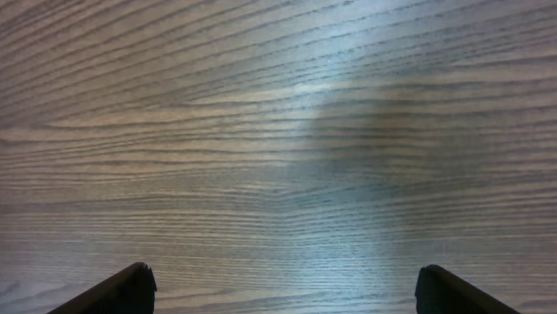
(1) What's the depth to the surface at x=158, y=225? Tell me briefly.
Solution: Maybe 28.0cm.
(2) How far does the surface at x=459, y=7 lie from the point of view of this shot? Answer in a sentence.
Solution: I'd estimate 18.0cm.
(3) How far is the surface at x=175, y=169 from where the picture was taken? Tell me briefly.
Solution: Roughly 25.9cm.
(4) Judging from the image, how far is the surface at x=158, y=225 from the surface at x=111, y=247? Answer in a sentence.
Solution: I'd say 6.2cm.
